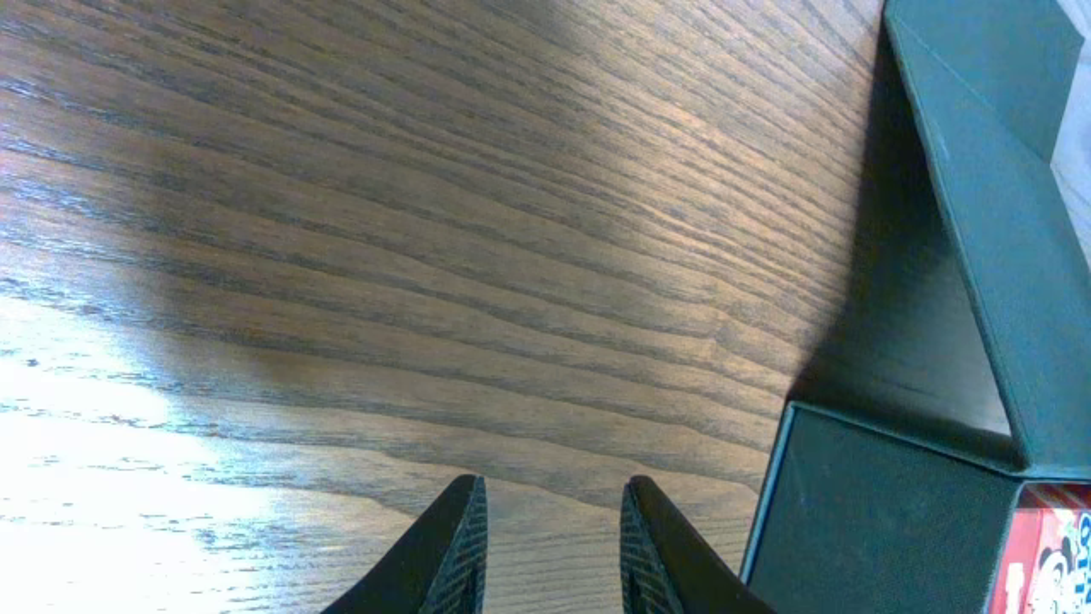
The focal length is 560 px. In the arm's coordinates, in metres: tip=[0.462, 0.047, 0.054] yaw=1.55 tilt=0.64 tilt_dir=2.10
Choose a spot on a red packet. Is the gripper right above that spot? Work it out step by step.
Red packet: at (1044, 579)
Going straight down, the gripper lands at: (420, 404)
Gap right in the picture ≈ 0.188 m
Gap up in the picture ≈ -0.069 m
Picture right, in the arm's axes = (cos(yaw), sin(yaw)) = (cos(1.55), sin(1.55)) = (0.021, 1.000)
Picture up, in the arm's axes = (-sin(yaw), cos(yaw)) = (-1.000, 0.021)
Move = gap right × picture right + gap up × picture up = 0.188 × (0.021, 1.000) + (-0.069) × (-1.000, 0.021) = (0.073, 0.187) m
Goal = tip + move = (0.462, 0.047) + (0.073, 0.187) = (0.535, 0.234) m
Length of the move = √(0.073² + 0.187²) = 0.201 m
Lined up (within 0.02 m)? 0.201 ≥ 0.02, so no
